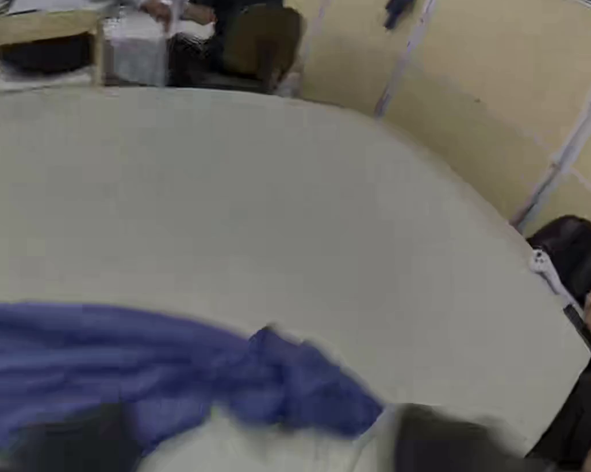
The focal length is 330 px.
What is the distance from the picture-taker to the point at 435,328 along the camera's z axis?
1.504ft

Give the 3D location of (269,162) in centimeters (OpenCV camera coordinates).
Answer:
(-5.4, -15.7, 67.9)

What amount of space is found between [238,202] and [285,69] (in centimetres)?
131.9

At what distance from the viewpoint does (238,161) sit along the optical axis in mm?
644

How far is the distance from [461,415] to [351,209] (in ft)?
1.35

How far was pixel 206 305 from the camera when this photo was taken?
1.204ft

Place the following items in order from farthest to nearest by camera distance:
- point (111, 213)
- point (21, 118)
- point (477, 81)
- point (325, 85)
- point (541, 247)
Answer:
point (325, 85) → point (477, 81) → point (541, 247) → point (21, 118) → point (111, 213)

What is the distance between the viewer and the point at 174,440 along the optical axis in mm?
235

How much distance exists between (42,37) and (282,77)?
125.6 centimetres

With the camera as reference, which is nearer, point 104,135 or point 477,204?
point 104,135

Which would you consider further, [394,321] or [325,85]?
[325,85]

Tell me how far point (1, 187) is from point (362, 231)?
0.64 m

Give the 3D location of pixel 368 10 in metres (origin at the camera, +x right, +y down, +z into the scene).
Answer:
(0.485, -1.432, 1.740)

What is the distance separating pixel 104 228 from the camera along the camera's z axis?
40.2 centimetres

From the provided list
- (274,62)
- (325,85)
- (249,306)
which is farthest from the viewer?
(325,85)

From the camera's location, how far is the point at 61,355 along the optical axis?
25.0 centimetres

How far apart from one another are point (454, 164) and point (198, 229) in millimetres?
1353

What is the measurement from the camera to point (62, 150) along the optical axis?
0.51m

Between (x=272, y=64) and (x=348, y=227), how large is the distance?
1250 millimetres

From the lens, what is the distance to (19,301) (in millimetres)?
275

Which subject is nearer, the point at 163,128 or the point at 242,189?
the point at 242,189

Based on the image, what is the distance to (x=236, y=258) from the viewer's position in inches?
17.28

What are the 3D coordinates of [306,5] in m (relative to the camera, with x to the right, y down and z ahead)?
(0.128, -1.868, 2.239)
